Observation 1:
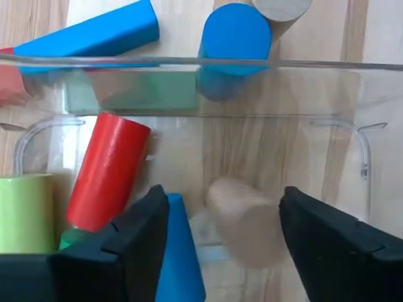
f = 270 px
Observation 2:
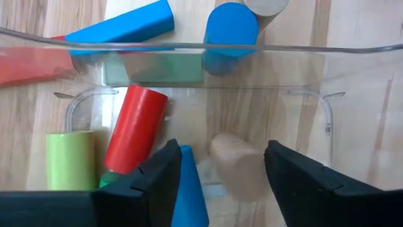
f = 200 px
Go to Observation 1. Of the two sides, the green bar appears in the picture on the left.
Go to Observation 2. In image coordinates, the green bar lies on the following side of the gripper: left.
